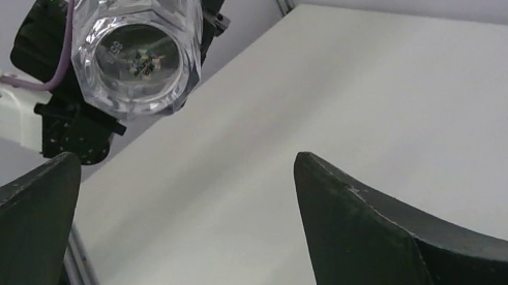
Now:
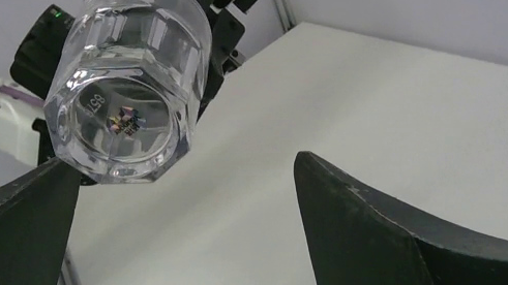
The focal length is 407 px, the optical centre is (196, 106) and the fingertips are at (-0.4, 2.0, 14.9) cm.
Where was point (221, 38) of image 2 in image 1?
[207, 1]
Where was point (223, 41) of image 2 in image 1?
[209, 4]
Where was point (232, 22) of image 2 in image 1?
out of view
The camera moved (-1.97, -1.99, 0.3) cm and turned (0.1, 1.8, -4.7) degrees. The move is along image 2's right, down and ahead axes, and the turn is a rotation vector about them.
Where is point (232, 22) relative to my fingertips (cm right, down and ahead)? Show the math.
Same point in image 1: out of view, so can't triangulate
Depth ≈ 28.2 cm
Right of the camera = (x - centre x) × depth / focal length = (232 - 196) × 28.2 / 407 = 2.5 cm
Down from the camera = (y - centre y) × depth / focal length = (22 - 106) × 28.2 / 407 = -5.8 cm
Offset = (right, down, depth) - fingertips = (2.5, -5.8, 28.2) - (-0.4, 2.0, 14.9) = (2.9, -7.8, 13.3) cm
Between the fingers? no
